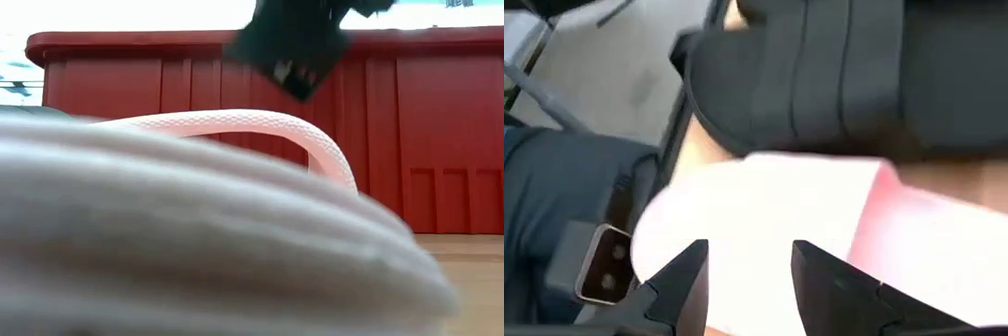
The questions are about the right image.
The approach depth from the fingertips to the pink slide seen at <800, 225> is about 4.5 cm.
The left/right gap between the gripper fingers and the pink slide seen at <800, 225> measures 2.7 cm to the right.
